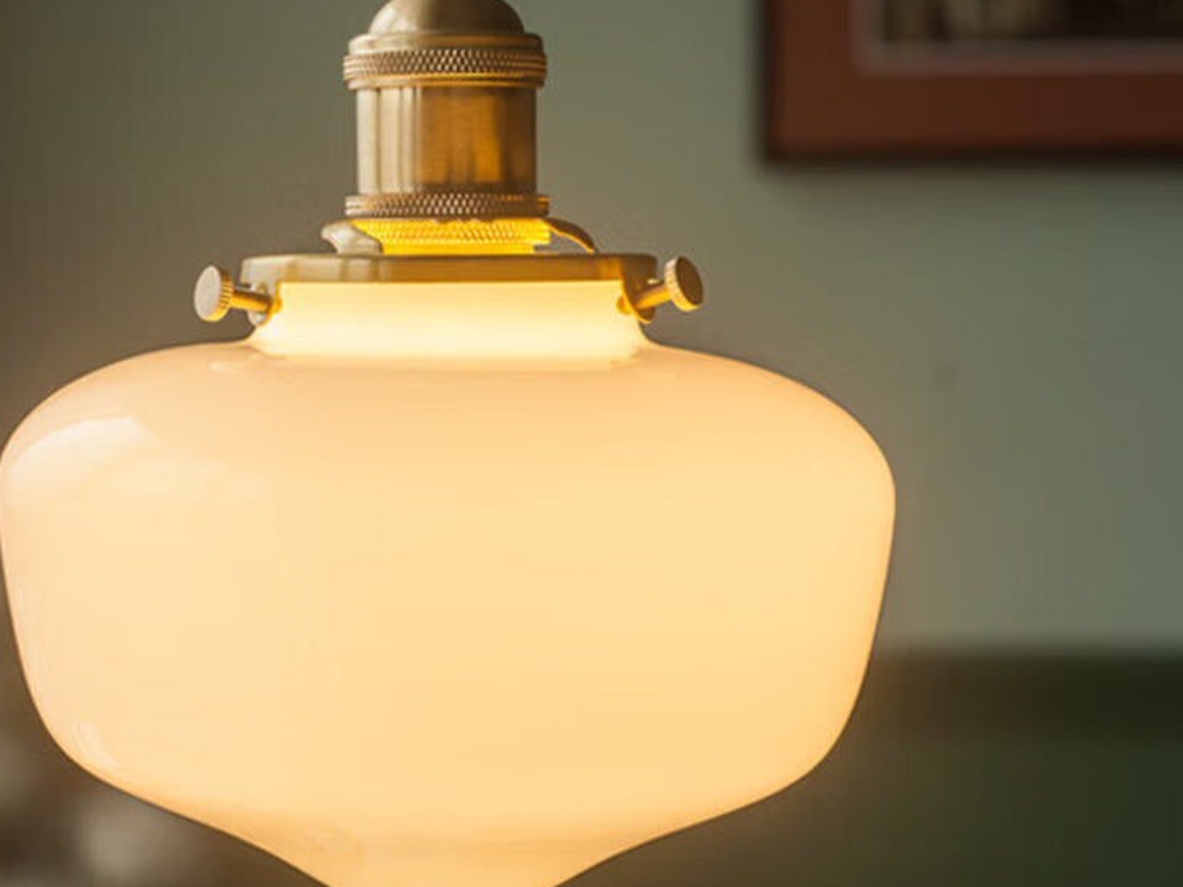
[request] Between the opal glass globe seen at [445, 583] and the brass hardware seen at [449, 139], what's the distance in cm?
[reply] 12.8 cm
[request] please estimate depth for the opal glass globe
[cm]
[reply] 49.6 cm
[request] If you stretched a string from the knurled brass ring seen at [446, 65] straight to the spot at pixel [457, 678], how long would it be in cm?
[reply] 15.6 cm
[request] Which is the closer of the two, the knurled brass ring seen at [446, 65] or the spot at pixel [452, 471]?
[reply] the spot at pixel [452, 471]
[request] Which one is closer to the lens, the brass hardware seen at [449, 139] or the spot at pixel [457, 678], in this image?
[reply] the spot at pixel [457, 678]
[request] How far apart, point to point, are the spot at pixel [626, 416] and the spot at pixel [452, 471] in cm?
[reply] 3.9 cm
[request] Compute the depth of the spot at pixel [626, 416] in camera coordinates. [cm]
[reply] 51.3 cm
